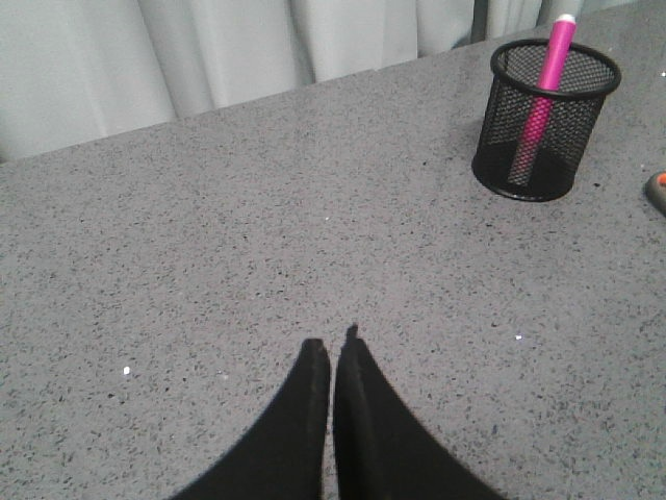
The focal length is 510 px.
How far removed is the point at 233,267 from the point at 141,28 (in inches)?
9.12

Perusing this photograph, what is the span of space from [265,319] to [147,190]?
0.563 feet

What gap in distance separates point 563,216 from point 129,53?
0.38 m

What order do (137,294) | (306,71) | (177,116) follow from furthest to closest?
1. (306,71)
2. (177,116)
3. (137,294)

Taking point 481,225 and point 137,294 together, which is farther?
point 481,225

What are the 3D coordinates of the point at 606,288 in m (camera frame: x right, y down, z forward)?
(0.178, 0.038, 0.339)

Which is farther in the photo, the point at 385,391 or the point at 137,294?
the point at 137,294

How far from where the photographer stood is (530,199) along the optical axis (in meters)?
0.40

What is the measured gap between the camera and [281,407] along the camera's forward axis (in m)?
0.08

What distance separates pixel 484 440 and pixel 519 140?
0.22m

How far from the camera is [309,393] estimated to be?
0.283ft

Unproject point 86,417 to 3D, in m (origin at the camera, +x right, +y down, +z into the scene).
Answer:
(-0.135, 0.102, 0.283)

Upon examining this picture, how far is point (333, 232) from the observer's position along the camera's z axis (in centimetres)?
38.4

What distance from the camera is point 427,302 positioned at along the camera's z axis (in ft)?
1.09

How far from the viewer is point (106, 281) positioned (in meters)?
0.35

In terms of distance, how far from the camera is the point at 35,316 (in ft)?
1.09

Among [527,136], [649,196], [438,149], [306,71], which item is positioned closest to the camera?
[527,136]

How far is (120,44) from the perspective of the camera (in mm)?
432

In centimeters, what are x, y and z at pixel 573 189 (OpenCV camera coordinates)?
(19.1, -3.2, 41.1)

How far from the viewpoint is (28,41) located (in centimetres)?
42.0

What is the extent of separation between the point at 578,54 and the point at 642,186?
0.389 ft

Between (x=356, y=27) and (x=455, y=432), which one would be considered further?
(x=356, y=27)

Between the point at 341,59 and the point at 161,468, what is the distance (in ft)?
1.41
